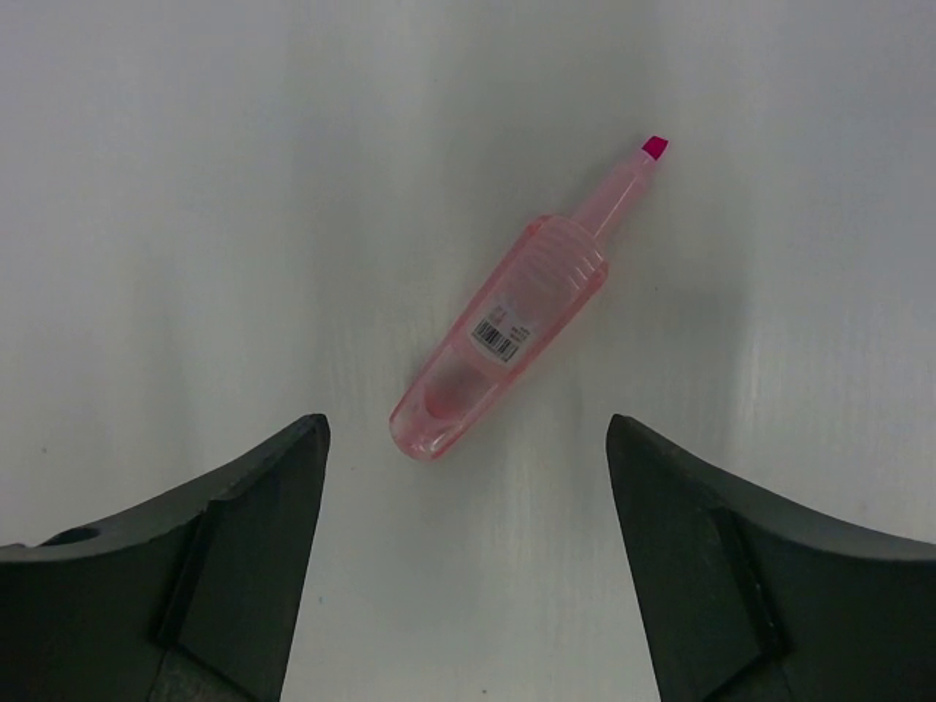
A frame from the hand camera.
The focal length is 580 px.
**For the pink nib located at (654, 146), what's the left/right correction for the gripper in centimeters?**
Roughly 5.0 cm right.

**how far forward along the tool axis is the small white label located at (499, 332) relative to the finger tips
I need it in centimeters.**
About 2.8 cm, forward only.

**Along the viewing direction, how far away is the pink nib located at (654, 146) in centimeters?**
Around 15.1 cm.

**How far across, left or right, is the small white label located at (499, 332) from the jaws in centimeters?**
My estimate is 0.9 cm right.

